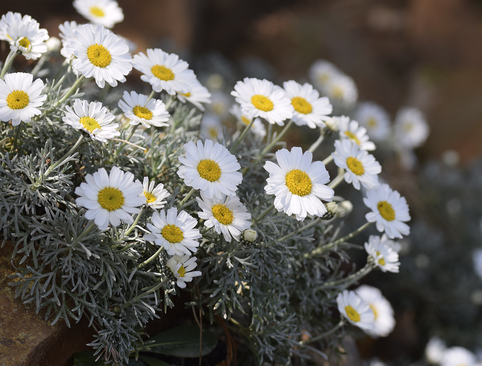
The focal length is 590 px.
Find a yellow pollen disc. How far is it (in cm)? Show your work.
Location: (299, 182)
Endpoints: (288, 172), (309, 193)
Apparent size = sqrt((309 - 288)**2 + (193 - 172)**2) = 30 px
Actual size ~ 1.1 cm
Distance from the camera = focal length * actual size / apparent size = 590 * 1.1 / 30 = 21.6 cm
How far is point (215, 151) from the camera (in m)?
0.224
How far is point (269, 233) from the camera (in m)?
0.249
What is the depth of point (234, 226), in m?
0.222
